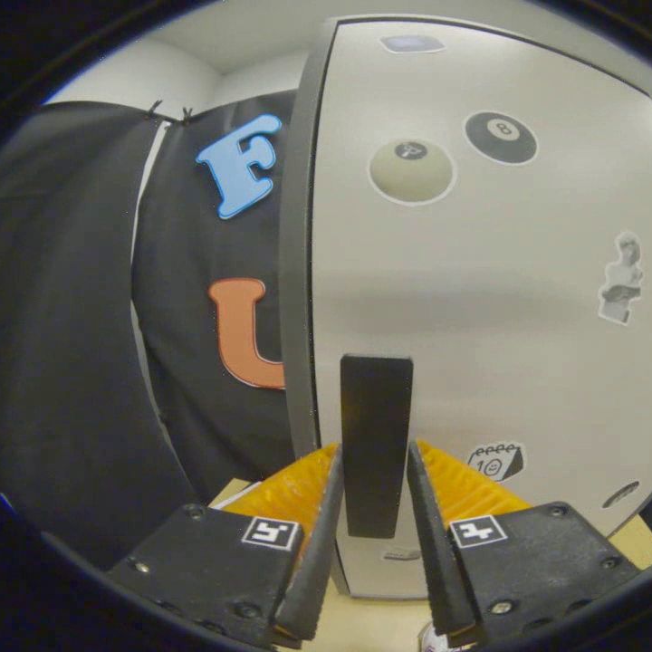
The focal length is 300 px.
The breadth of the dark upright bar handle is about 3.1 cm.
The image puts the dark upright bar handle at a depth of 12.9 cm.
